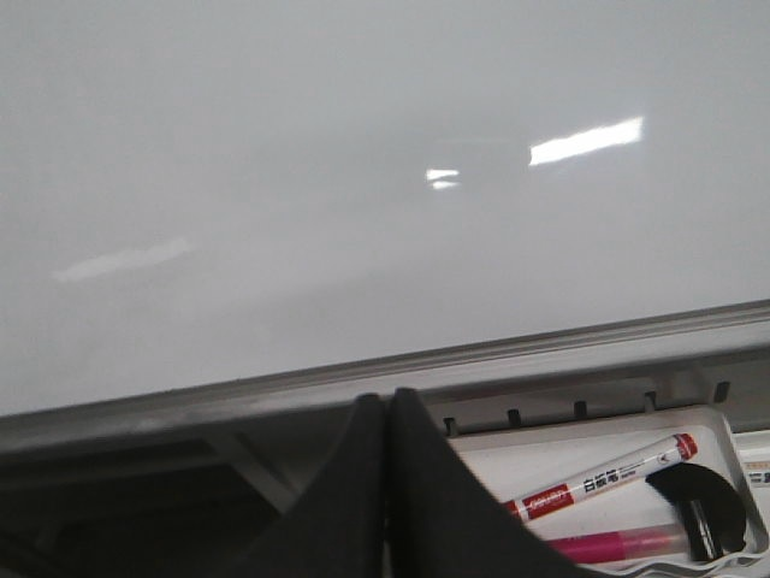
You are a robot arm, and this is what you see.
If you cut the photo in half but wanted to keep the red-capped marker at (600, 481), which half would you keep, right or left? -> Right
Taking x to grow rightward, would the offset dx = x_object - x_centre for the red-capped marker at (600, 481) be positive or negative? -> Positive
